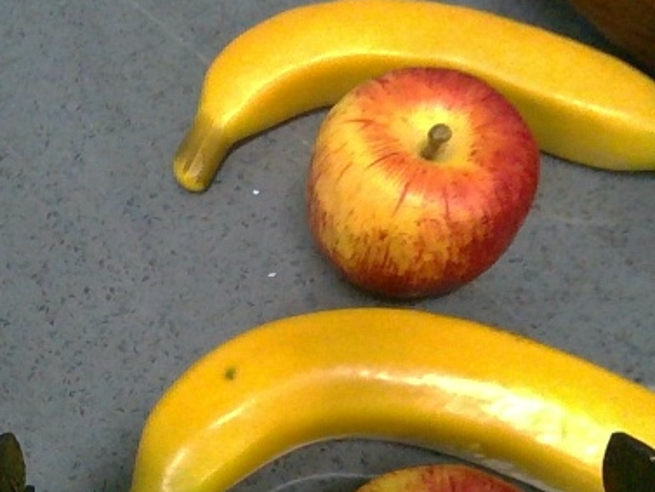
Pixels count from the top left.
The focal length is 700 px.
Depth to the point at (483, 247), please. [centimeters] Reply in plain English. Relative to the camera, the point at (483, 247) sits at a depth of 21 centimeters.
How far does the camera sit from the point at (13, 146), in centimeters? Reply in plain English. The estimated depth of the point at (13, 146) from the camera is 29 centimeters.
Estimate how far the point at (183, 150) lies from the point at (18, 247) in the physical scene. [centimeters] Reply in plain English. The actual distance between the point at (18, 247) and the point at (183, 150) is close to 8 centimeters.
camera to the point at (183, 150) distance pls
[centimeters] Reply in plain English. Looking through the camera, the point at (183, 150) is about 27 centimeters away.
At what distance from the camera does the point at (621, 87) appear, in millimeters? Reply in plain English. The distance from the camera to the point at (621, 87) is 272 millimeters.
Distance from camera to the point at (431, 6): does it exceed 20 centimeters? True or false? true
